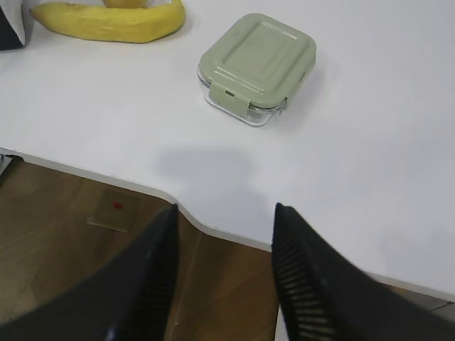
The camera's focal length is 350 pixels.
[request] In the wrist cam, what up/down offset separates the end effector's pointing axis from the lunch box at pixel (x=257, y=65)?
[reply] 0.7 cm up.
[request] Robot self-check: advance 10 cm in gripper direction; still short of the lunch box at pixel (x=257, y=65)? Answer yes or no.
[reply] Yes.
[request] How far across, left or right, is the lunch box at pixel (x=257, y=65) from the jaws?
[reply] 4.1 cm right.
